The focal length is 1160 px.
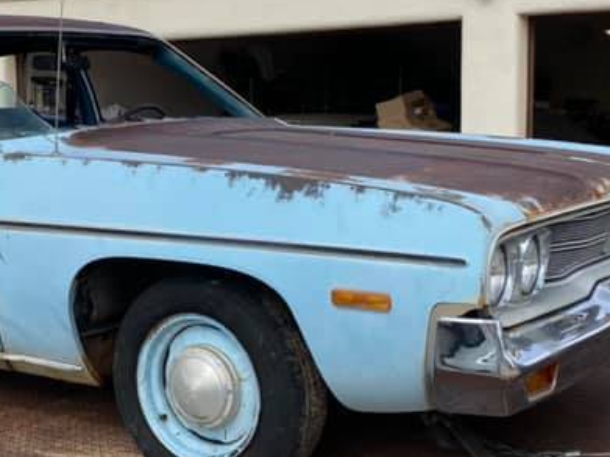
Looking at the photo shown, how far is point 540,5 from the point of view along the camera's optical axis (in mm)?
8638

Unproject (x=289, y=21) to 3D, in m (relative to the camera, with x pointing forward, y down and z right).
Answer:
(9.76, -1.74, -0.13)

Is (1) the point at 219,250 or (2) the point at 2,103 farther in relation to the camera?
(2) the point at 2,103

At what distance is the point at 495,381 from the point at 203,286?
0.86 meters

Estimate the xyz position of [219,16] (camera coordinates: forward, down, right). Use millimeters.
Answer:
(10168, -1866, -756)

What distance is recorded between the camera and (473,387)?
2.91 meters

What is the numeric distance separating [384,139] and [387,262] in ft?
3.36

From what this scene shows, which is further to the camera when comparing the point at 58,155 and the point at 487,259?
the point at 58,155

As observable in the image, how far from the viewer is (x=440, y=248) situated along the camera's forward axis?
2883 mm

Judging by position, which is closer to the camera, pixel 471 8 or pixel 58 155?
pixel 58 155

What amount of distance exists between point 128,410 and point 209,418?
0.30 meters

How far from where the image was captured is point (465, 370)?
9.55 ft

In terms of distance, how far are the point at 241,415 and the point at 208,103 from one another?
1901 mm

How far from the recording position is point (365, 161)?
339cm

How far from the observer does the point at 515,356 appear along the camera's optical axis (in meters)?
2.95

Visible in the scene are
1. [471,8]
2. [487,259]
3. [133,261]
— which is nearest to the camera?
[487,259]

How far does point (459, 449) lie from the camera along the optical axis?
3.61 metres

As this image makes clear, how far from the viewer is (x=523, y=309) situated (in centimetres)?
312

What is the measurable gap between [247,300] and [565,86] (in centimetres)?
1465

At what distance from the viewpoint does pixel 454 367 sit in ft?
9.59

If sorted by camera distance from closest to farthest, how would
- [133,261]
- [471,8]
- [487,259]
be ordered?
[487,259] < [133,261] < [471,8]

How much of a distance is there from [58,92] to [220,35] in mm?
6092

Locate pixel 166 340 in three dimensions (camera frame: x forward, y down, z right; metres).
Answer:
(3.39, 0.33, -0.41)
